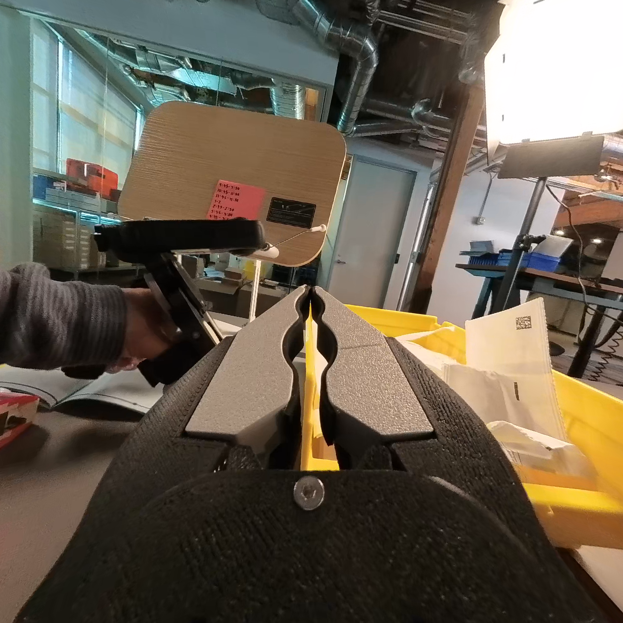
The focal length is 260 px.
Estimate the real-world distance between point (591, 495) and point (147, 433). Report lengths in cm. 24.2 cm
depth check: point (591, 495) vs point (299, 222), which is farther point (299, 222)
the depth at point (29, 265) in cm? 19.2 cm
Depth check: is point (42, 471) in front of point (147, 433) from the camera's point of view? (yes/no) no
